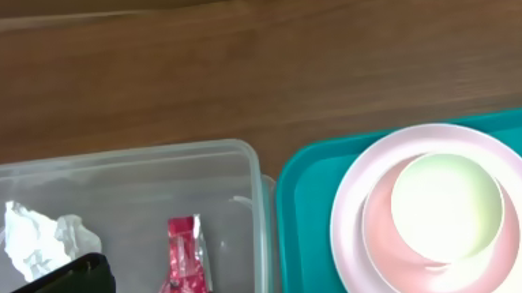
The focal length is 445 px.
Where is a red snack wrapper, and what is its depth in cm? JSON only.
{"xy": [183, 292], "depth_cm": 36.6}
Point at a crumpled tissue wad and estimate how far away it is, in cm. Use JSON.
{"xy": [40, 238], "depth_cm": 36.6}
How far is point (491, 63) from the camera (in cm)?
44.6
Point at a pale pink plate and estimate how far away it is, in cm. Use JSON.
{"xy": [514, 274], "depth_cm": 34.9}
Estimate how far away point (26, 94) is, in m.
0.505
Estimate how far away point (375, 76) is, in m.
0.456
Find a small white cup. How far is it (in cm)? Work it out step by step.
Position in the image: (446, 203)
Edges: (391, 208), (503, 208)
Size in pixels = 503 - 391 = 112 px
Real size ≈ 7.4 cm
Depth = focal length · real size / size in pixels = 445 · 7.4 / 112 = 29.4 cm
